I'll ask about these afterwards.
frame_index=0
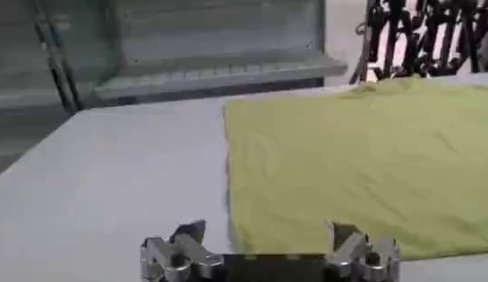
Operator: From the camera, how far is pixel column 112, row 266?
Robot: 0.236 m
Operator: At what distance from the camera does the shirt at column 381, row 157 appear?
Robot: 0.354 m
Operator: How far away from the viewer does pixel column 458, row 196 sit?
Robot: 0.276 m
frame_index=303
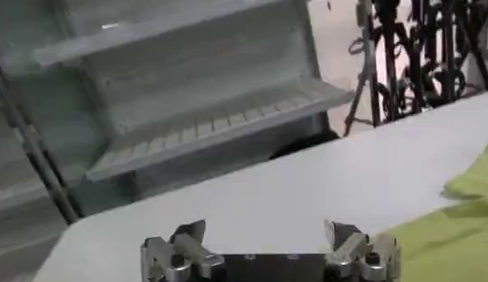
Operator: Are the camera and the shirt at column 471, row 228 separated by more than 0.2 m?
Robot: yes
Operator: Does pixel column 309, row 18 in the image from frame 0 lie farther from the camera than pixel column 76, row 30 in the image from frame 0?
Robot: yes
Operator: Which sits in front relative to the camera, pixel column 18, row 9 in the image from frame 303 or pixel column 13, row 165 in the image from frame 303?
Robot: pixel column 18, row 9 in the image from frame 303
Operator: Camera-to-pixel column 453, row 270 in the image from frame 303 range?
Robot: 0.241 m
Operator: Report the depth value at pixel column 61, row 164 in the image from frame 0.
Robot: 0.414 m
